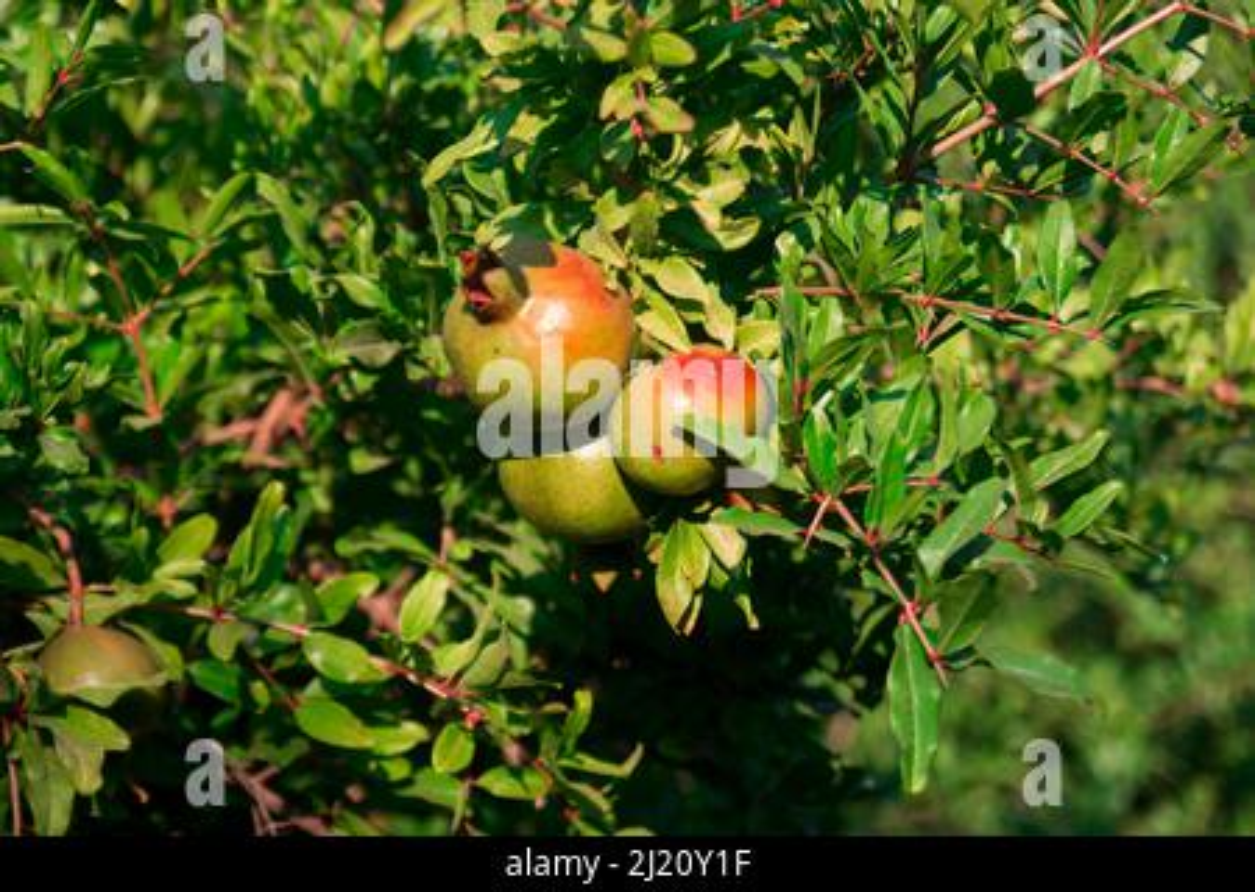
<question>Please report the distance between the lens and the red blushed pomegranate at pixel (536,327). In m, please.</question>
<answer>0.877 meters</answer>
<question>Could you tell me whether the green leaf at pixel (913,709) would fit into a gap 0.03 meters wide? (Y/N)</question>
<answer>Y</answer>
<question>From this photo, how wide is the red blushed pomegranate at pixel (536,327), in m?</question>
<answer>0.071 meters</answer>
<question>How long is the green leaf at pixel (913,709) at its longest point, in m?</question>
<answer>0.058 meters</answer>
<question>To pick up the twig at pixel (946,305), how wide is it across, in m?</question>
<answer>0.003 meters</answer>
